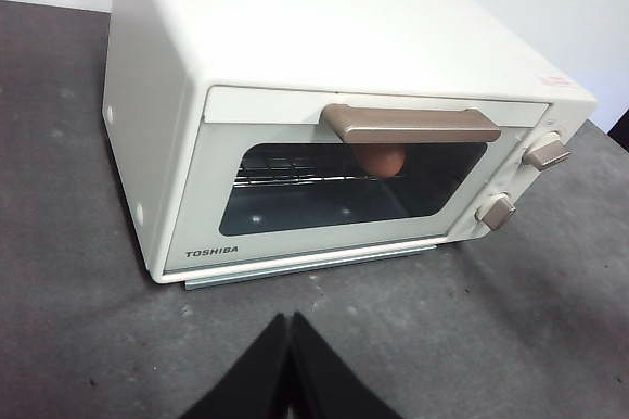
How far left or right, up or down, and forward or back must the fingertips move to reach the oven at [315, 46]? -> 0.015 meters right, 0.057 meters up, 0.227 meters forward
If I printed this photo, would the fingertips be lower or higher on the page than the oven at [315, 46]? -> lower
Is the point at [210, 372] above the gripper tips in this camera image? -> no
